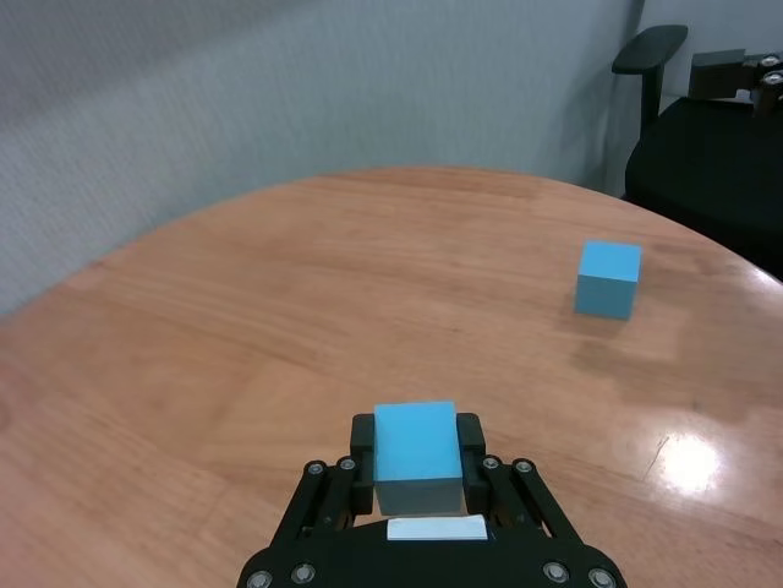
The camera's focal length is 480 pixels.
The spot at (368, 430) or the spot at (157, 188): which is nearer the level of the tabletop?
The spot at (157, 188).
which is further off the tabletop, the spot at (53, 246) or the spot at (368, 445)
The spot at (368, 445).
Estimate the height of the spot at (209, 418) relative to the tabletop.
0.0 centimetres.
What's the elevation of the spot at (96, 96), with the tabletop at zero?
11.5 centimetres.
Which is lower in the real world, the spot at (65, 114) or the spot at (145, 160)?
The spot at (145, 160).
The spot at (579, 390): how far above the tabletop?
0.0 centimetres.
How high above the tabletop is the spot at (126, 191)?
3.8 centimetres.
